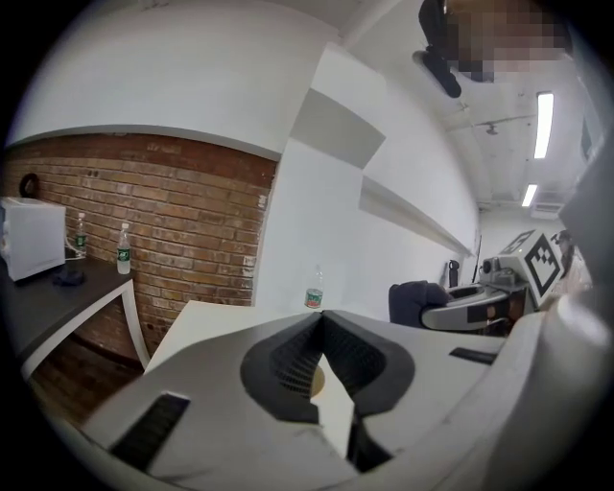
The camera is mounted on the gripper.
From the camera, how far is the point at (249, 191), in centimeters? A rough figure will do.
about 64 centimeters
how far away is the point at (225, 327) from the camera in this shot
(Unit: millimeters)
about 356 millimeters
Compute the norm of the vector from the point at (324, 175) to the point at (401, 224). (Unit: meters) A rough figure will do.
about 0.97 meters
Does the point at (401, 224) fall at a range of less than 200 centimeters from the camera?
yes
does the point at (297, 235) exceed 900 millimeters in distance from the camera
no
